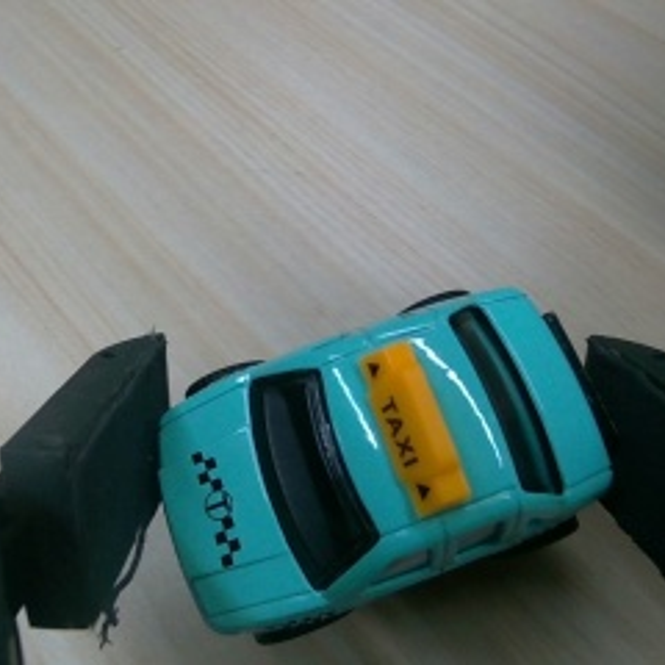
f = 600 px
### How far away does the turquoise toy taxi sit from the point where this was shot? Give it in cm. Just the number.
6.7

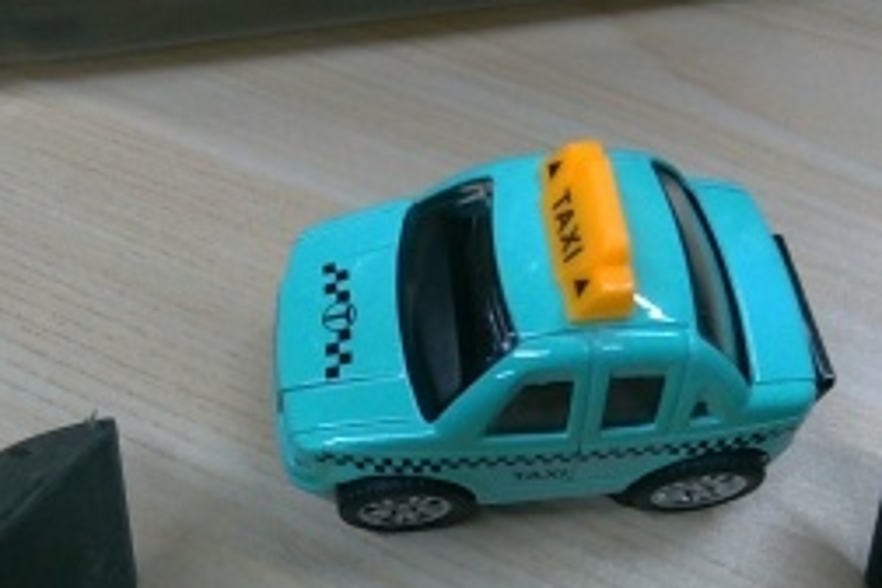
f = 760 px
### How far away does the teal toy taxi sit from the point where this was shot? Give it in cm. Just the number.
7.6

